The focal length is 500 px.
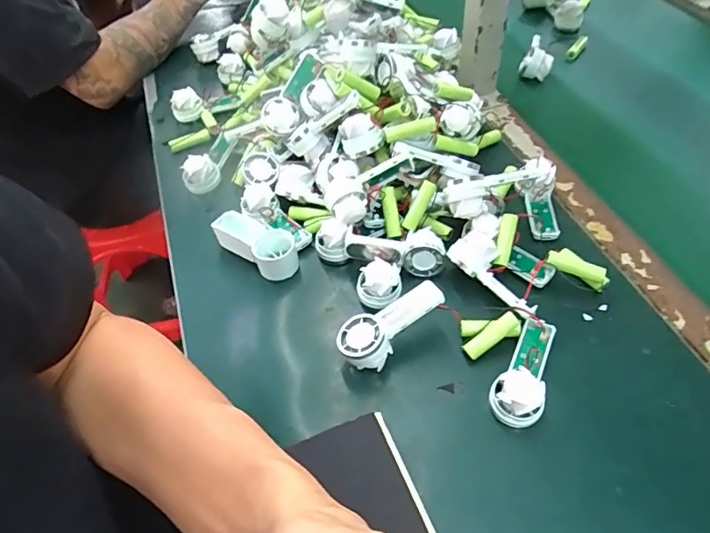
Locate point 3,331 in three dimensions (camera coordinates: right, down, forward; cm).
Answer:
(-18.1, 3.3, 26.0)

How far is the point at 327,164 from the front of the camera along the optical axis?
52.3cm

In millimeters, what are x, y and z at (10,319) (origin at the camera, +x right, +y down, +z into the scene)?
(-181, 28, 266)

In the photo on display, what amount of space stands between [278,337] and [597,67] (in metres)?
0.640

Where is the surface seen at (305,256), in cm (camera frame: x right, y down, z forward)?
(-5.1, -1.1, 51.5)

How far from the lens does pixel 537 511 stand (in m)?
0.356

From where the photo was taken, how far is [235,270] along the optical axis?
517 millimetres

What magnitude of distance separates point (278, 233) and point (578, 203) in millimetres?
320

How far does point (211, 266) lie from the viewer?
0.531 meters

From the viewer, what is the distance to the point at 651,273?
46.0 cm

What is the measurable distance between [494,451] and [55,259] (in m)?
0.332

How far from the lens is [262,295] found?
0.501 meters

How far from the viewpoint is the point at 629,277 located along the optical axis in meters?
0.463

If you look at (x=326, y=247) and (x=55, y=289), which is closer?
(x=55, y=289)

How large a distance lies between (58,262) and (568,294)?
40.2 centimetres

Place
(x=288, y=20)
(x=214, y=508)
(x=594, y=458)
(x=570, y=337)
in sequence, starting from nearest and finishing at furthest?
1. (x=214, y=508)
2. (x=594, y=458)
3. (x=570, y=337)
4. (x=288, y=20)

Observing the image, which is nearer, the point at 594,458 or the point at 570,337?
the point at 594,458

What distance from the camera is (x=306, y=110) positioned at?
1.768 ft

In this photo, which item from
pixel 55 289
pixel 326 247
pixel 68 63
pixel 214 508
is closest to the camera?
pixel 214 508

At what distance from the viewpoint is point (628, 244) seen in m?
0.484

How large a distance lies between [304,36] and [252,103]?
0.111 meters

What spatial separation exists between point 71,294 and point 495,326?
0.319m

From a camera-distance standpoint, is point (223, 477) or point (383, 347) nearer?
point (223, 477)
